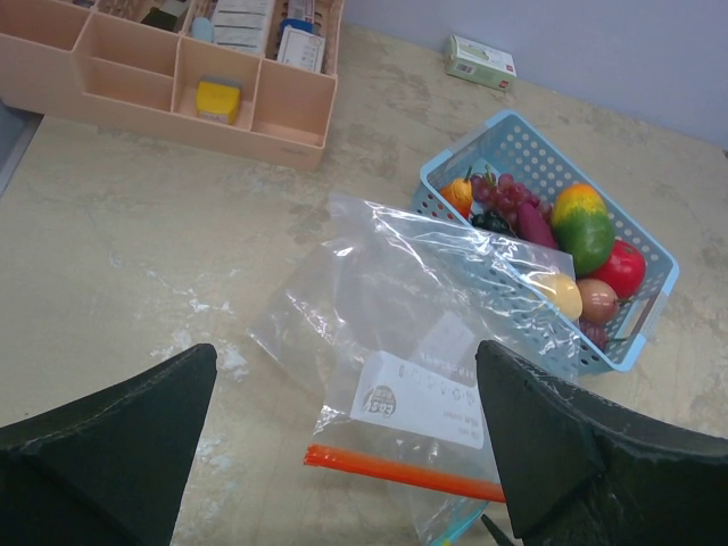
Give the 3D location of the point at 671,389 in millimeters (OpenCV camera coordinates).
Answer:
(384, 143, 556)

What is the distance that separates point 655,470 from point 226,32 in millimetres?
612

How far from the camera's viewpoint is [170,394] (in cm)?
11.2

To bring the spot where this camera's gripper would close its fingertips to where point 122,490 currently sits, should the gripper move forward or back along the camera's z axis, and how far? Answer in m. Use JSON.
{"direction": "back", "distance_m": 0.059}

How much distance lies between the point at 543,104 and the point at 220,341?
0.660 m

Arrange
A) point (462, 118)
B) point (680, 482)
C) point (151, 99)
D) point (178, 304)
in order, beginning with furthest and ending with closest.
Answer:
1. point (462, 118)
2. point (151, 99)
3. point (178, 304)
4. point (680, 482)

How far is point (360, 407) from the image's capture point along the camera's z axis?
0.297 metres

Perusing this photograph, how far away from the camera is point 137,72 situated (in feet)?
1.442

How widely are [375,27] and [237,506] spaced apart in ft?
2.244

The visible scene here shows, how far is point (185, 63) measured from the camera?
1.498 feet

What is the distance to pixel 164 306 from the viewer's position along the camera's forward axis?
1.334 ft

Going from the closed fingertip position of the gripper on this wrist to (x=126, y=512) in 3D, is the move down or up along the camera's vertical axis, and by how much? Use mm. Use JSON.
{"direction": "down", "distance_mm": 24}

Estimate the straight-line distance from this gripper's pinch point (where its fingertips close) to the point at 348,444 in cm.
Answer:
18.1

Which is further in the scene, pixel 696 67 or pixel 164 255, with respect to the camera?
pixel 696 67

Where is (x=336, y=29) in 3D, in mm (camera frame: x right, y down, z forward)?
(-42, -308, 546)

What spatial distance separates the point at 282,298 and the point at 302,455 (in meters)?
0.142

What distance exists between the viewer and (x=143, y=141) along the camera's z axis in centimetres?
47.7

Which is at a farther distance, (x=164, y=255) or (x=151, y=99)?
(x=151, y=99)

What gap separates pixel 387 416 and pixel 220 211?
0.955 ft

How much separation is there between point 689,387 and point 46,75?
81.0cm

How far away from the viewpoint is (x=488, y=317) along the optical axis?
1.600 ft

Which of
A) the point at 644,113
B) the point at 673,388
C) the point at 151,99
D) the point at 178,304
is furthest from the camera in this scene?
the point at 644,113

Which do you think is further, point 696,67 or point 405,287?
point 696,67

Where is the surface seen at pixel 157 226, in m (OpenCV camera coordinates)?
(-0.212, -0.050, 0.439)

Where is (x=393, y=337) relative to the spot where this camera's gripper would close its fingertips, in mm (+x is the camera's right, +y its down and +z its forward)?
(28, 28, 237)

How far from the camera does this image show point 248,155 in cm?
50.4

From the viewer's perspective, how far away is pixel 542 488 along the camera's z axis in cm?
9.5
